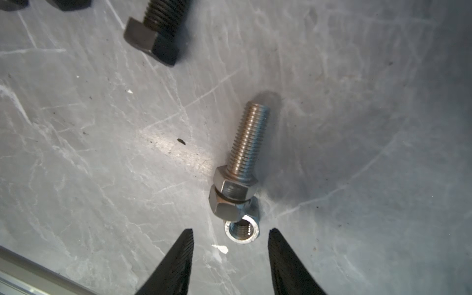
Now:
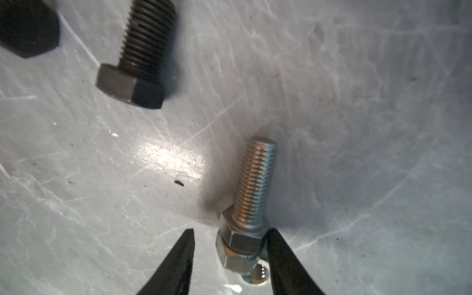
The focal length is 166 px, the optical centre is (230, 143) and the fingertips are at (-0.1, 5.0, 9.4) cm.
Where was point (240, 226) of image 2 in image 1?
[232, 177]
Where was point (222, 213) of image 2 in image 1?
[217, 169]
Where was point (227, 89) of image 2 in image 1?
[231, 58]
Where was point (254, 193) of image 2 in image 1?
[246, 149]
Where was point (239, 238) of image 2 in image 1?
[230, 186]
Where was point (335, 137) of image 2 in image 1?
[321, 110]
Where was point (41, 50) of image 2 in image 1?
[76, 6]
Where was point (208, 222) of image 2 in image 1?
[203, 181]
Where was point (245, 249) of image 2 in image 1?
[234, 196]
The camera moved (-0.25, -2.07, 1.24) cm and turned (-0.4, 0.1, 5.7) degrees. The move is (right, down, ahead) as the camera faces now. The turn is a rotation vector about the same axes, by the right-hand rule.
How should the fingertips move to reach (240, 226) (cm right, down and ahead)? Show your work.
In image 1: (232, 177)
Lens distortion: small
Corrected for the turn = (232, 177) rotated by (0.4, -0.1, -5.7) degrees = (235, 175)
Disparity in y = 175 - 226 = -51 px
Pixels from centre = 175 - 143 = 32 px
Depth = (focal length · move down - pixels from centre · move ahead) / disparity = (166 · (-2.07) - 32 · 1.24) / (-51) = (-343.62 - 39.68) / (-51) = -383.3 / (-51) = 7.5 cm
Right of the camera ≈ 0.5 cm
Down from the camera ≈ 3.5 cm
Offset = (right, down, depth) - fingertips = (0.5, 3.5, 7.5) - (-0.1, 5.0, 9.4) = (0.6, -1.5, -1.9) cm
Would the fingertips close on that exact spot? no
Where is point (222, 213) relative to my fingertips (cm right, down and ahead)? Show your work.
In image 1: (217, 169)
Lens distortion: small
Corrected for the turn = (217, 169) rotated by (0.4, -0.1, -5.7) degrees = (219, 169)
Disparity in y = 169 - 213 = -44 px
Pixels from centre = 169 - 143 = 26 px
Depth = (focal length · move down - pixels from centre · move ahead) / disparity = (166 · (-2.07) - 26 · 1.24) / (-44) = (-343.62 - 32.24) / (-44) = -375.86 / (-44) = 8.5 cm
Right of the camera ≈ -0.4 cm
Down from the camera ≈ 3.4 cm
Offset = (right, down, depth) - fingertips = (-0.4, 3.4, 8.5) - (-0.1, 5.0, 9.4) = (-0.3, -1.6, -0.9) cm
Would the fingertips close on that exact spot? no
